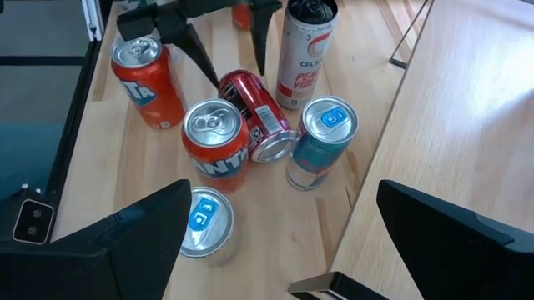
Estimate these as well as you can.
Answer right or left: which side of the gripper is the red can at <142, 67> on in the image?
left
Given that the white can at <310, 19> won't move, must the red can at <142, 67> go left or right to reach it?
right
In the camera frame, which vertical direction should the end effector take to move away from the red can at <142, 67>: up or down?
down
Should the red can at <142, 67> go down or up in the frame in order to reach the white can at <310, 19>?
up
